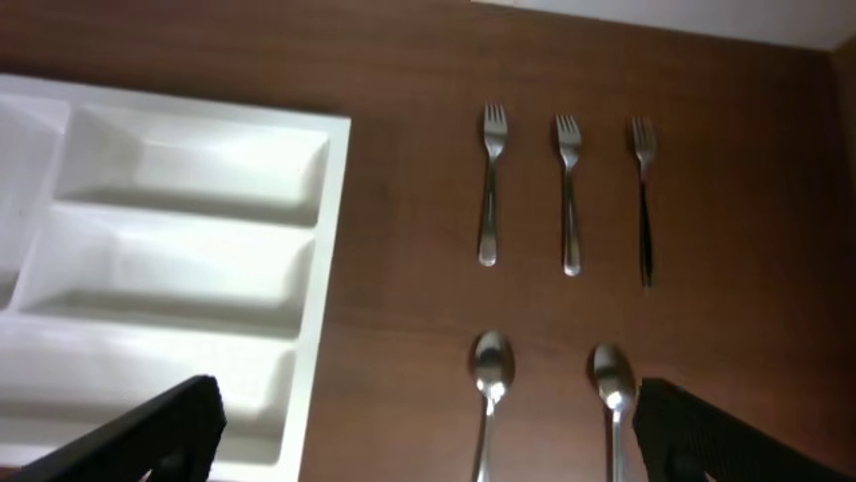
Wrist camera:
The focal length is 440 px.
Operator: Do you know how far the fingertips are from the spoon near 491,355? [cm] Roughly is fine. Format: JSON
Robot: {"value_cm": 35}
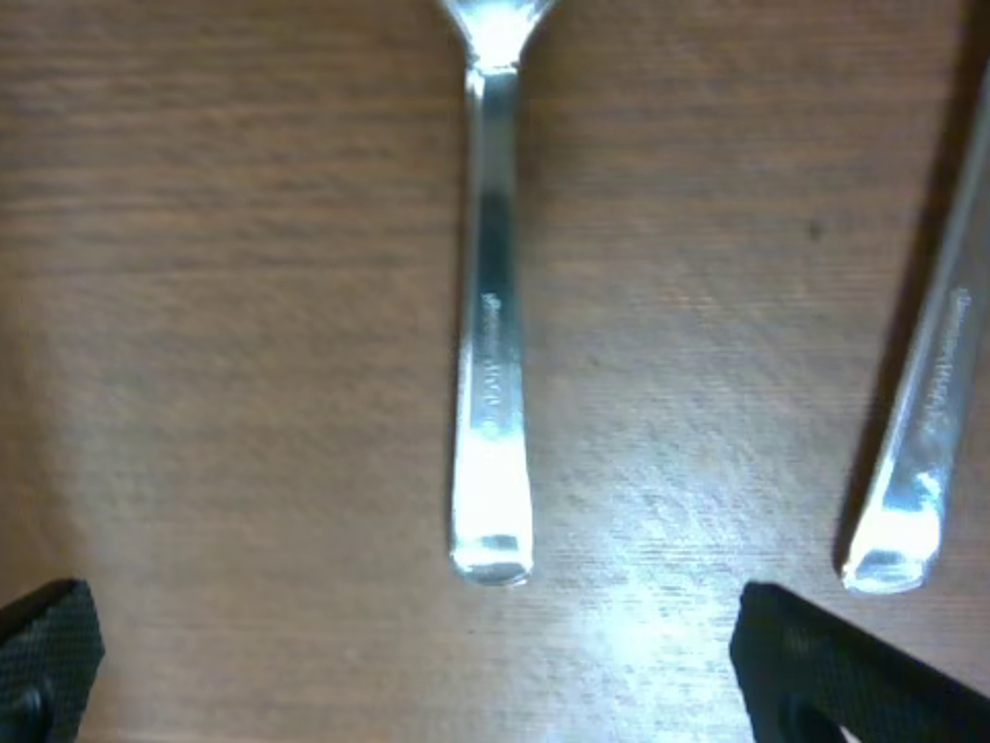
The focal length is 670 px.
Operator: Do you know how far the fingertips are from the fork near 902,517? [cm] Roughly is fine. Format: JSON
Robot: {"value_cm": 13}
